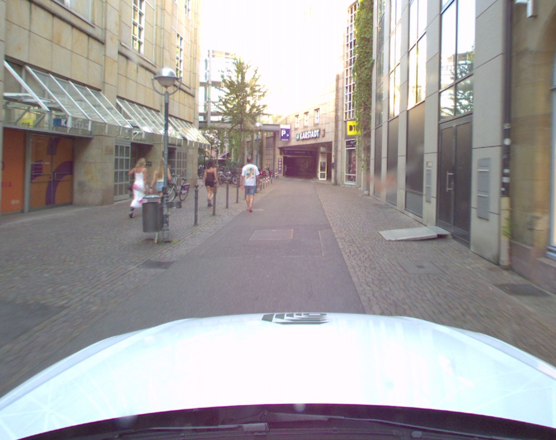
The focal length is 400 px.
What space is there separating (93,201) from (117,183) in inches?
74.7

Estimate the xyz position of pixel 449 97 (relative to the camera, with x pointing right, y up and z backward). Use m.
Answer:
(3.79, 2.67, -8.36)

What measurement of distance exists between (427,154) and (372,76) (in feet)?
34.1

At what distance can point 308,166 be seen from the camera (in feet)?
156

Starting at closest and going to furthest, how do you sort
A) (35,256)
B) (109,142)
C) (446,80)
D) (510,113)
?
(510,113) → (35,256) → (446,80) → (109,142)

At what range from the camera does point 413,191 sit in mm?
11000

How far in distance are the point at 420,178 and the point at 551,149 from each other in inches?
210

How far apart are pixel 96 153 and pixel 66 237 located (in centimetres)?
594

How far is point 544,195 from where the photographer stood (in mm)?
5165

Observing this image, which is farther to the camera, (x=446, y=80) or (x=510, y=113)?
(x=446, y=80)

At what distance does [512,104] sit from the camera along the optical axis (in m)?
5.55

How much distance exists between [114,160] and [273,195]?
8171 millimetres

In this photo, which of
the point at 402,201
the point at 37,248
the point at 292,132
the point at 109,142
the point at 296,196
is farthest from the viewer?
the point at 292,132

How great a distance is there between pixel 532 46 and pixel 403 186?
23.4 ft

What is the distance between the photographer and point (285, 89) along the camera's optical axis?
129 ft

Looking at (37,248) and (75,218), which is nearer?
(37,248)

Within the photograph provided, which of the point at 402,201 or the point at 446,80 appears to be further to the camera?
the point at 402,201

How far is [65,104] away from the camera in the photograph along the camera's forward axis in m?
10.4

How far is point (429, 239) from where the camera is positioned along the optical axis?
314 inches

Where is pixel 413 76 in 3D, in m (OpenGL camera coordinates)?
(3.93, 4.10, -10.88)

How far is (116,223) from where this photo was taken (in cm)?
1033

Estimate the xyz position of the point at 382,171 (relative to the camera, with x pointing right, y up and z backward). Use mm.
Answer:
(4166, 1937, -15545)

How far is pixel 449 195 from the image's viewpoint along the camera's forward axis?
7.97 m
